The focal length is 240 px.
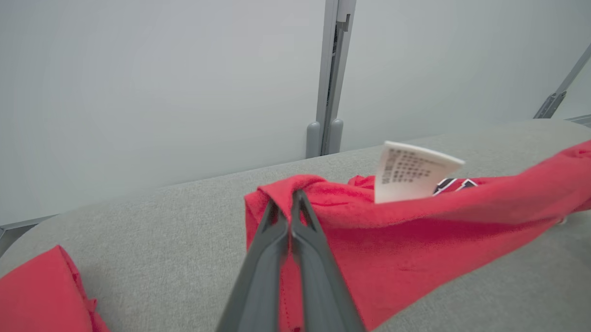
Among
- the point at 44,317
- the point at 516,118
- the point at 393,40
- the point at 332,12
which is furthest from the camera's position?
the point at 516,118

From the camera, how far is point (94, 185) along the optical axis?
0.614 meters

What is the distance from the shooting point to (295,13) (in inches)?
19.10

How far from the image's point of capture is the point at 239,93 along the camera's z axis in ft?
1.842

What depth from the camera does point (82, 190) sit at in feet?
2.012

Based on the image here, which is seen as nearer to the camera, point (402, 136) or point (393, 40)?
point (393, 40)

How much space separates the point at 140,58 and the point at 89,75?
0.341ft

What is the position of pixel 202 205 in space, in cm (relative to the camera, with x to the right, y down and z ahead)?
(-11.9, 5.1, 30.3)

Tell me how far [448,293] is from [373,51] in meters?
0.559

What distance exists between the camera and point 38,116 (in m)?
0.459

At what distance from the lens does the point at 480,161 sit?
14.29 inches

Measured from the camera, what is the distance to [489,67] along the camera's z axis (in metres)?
0.727

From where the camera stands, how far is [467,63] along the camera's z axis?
69.5 cm

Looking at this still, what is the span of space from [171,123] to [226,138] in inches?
5.31

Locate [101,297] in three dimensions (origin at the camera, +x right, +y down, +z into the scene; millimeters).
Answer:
(-178, 121, 210)

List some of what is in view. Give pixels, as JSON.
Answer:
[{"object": "small white care tag", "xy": [411, 173]}]

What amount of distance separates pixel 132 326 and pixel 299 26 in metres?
0.554

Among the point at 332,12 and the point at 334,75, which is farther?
the point at 334,75
